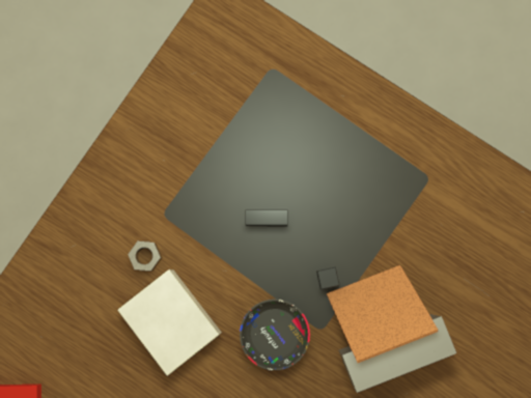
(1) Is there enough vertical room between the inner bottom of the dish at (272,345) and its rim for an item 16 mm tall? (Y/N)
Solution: Y
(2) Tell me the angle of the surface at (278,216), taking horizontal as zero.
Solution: About 1 degree
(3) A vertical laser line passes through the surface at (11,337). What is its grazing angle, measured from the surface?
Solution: About 90 degrees
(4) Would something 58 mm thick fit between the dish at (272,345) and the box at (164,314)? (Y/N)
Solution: N
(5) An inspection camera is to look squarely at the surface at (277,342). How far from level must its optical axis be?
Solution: About 90 degrees
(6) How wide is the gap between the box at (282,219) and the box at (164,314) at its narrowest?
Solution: About 116 mm
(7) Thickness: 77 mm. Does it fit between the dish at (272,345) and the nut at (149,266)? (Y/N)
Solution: Y
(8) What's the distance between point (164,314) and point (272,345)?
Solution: About 153 mm
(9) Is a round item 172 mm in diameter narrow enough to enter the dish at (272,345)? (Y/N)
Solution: N
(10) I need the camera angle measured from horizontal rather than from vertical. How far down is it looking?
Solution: About 83 degrees
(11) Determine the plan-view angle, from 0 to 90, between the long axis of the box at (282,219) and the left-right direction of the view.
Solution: About 0 degrees
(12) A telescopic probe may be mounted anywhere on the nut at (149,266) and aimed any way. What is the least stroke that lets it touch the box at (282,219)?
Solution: About 124 mm
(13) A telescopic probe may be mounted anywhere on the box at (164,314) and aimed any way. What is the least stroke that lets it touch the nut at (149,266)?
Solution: About 17 mm
